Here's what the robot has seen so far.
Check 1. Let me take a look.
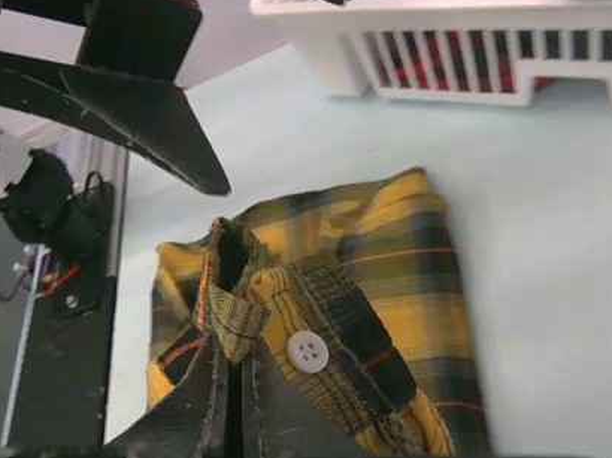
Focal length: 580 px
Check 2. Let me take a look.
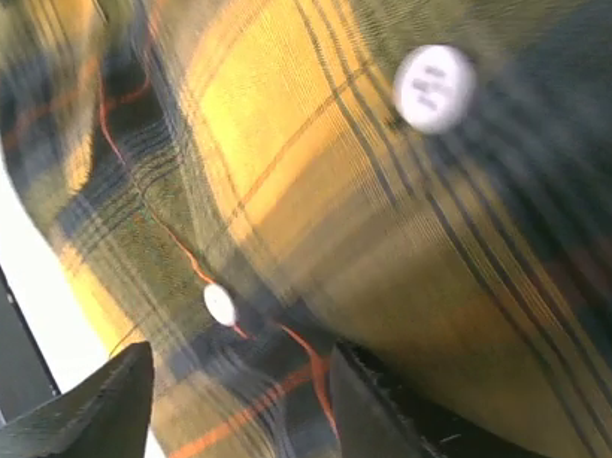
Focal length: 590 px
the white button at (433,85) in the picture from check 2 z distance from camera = 11 centimetres
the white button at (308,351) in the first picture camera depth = 15 centimetres
